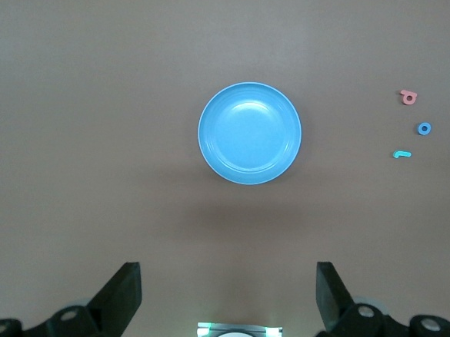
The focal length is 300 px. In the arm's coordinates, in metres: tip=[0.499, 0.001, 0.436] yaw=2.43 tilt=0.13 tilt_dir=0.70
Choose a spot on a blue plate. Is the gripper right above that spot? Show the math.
Blue plate: at (249, 133)
Going straight down, the gripper lands at: (247, 139)
Gap right in the image: about 0.003 m
Gap up in the image: about 0.012 m
Image right, in the arm's axes = (cos(yaw), sin(yaw)) = (cos(2.43), sin(2.43)) = (-0.757, 0.653)
Image up, in the arm's axes = (-sin(yaw), cos(yaw)) = (-0.653, -0.757)
Move = gap right * image right + gap up * image up = 0.003 * (-0.757, 0.653) + 0.012 * (-0.653, -0.757) = (-0.010, -0.007) m
New position = tip + move = (0.499, 0.001) + (-0.010, -0.007) = (0.489, -0.006) m
Length of the move = sqrt((-0.010)^2 + (-0.007)^2) = 0.012 m
Lined up (within 0.02 m)? 0.012 < 0.02, so yes
